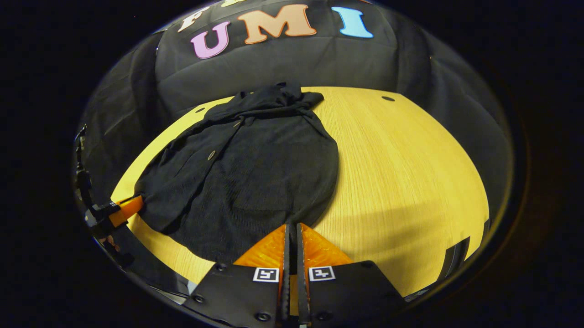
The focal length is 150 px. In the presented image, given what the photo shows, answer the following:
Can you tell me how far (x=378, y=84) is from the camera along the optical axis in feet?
1.594

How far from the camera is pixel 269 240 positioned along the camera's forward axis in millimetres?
110

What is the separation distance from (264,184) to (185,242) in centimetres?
13.7

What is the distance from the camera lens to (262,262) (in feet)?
0.264

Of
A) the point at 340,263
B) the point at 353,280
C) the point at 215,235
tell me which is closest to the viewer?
the point at 353,280

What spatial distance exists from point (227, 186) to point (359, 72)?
74.8cm

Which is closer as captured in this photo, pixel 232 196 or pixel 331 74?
pixel 232 196

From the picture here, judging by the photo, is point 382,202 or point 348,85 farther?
point 348,85

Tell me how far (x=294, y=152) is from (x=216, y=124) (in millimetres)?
236

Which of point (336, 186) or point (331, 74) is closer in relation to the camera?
point (336, 186)

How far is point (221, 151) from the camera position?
0.242 metres

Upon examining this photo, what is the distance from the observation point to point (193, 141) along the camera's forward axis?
28.9 cm

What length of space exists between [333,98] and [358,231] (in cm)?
47.5

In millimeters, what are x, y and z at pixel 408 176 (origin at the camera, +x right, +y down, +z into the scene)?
(183, -4, 174)

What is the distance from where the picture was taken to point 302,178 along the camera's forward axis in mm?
187

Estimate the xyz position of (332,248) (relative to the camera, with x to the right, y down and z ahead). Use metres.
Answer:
(0.033, 0.057, 0.095)

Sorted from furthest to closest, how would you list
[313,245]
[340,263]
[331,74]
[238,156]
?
[331,74] → [238,156] → [313,245] → [340,263]

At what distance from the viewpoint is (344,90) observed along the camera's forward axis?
0.487 metres

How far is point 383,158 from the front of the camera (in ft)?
0.673

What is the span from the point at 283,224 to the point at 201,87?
99.3 cm

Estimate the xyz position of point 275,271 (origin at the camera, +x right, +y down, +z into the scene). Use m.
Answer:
(-0.007, 0.056, 0.066)

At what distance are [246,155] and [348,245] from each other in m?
0.202

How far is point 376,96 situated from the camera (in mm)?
438
